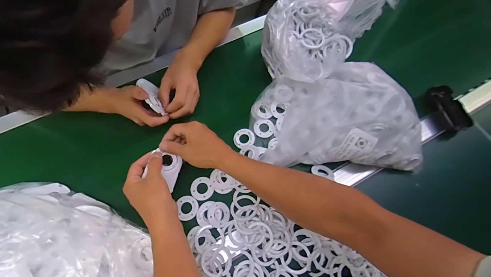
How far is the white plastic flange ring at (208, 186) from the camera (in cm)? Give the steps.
Endpoints: (202, 176), (202, 200)
Real span ≈ 4.6 cm
Span in the image = 200 - 176 = 24 px
Focal length ≈ 240 px
Depth = focal length · real span / span in the image = 240 · 4.6 / 24 = 46.0 cm
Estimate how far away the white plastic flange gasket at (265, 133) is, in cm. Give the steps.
Endpoints: (253, 128), (274, 128)
Real span ≈ 4.6 cm
Span in the image = 274 - 253 = 21 px
Depth = focal length · real span / span in the image = 240 · 4.6 / 21 = 52.6 cm
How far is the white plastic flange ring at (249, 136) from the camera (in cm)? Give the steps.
Endpoints: (233, 138), (255, 138)
Real span ≈ 4.6 cm
Span in the image = 255 - 233 = 22 px
Depth = focal length · real span / span in the image = 240 · 4.6 / 22 = 50.2 cm
